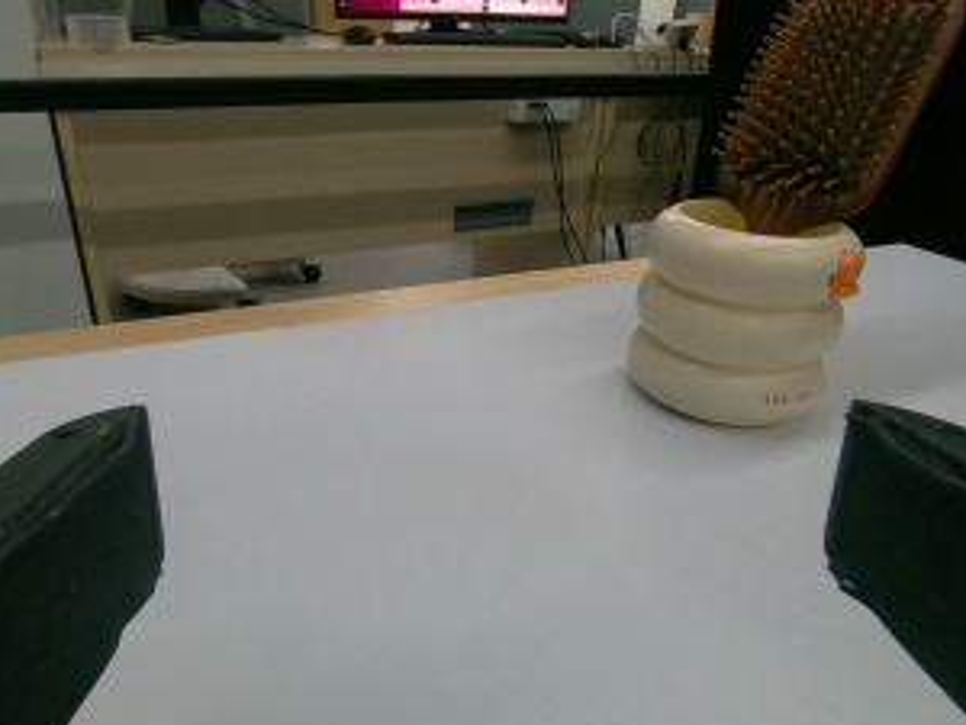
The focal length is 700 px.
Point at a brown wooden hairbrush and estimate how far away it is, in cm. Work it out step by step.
Position in the image: (851, 56)
Opposite edges: (754, 64), (903, 139)
Apparent size = √((903 - 754)² + (139 - 64)²) = 167 px
Real size ≈ 8.4 cm
Distance from the camera = focal length · real size / apparent size = 700 · 8.4 / 167 = 35.2 cm
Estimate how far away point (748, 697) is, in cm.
21.7
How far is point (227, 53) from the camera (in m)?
1.260
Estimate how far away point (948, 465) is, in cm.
7.3
